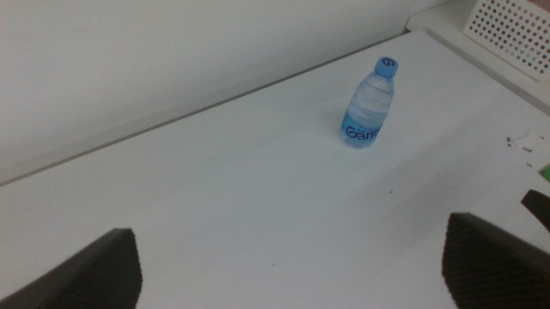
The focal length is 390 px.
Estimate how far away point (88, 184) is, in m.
0.56
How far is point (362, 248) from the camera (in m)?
0.56
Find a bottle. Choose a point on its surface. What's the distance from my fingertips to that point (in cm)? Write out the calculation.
Where the fingertips would meet: pixel (291, 249), depth ≈ 11.9 cm
Bottle: pixel (365, 116), depth ≈ 62.6 cm
Forward = object depth - fingertip depth = 62.6 - 11.9 = 50.7 cm
Right of the fingertips ≈ 13.5 cm
Down from the fingertips ≈ -9.3 cm
Distance = √(forward² + right² + down²) = √(50.7² + 13.5² + (-9.3)²) = 53.3 cm
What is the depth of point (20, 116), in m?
0.54
